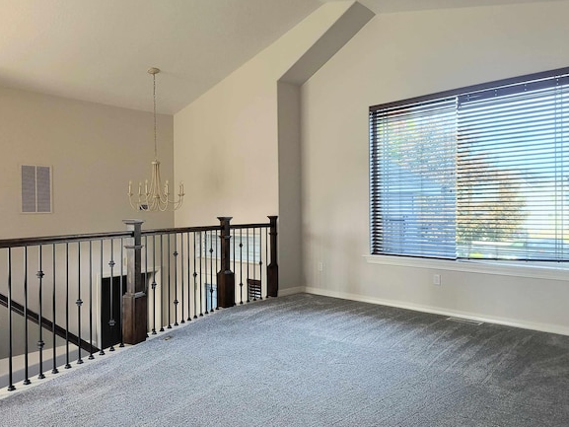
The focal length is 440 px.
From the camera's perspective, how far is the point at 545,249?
384cm

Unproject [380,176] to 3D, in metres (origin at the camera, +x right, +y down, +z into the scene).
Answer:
(1.10, -0.43, 5.00)

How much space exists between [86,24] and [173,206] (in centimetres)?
331

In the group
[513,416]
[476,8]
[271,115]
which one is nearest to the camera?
[513,416]

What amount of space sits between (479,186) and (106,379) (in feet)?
11.8

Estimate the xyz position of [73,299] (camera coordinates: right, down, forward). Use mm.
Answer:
(-2915, 1186, 6114)

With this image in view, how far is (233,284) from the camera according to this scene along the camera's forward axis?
4914 millimetres

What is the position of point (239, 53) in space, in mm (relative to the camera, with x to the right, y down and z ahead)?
(-577, -2037, 5573)

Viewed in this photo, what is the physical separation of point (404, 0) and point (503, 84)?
1.27m

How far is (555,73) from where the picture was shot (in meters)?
3.73

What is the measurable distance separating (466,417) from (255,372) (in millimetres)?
1329

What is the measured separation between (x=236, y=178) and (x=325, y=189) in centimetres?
135

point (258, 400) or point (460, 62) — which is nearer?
point (258, 400)

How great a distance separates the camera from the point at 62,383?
281 cm

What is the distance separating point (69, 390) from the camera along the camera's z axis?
270 cm

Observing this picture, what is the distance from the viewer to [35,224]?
5644 millimetres

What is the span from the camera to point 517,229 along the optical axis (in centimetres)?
398

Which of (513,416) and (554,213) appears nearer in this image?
(513,416)

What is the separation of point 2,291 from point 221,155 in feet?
10.6

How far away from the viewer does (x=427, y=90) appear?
4524 millimetres

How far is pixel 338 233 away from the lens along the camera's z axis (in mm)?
5360

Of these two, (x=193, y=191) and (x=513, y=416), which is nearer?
(x=513, y=416)

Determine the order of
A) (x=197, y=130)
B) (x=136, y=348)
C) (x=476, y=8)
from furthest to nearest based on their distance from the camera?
(x=197, y=130) > (x=476, y=8) > (x=136, y=348)
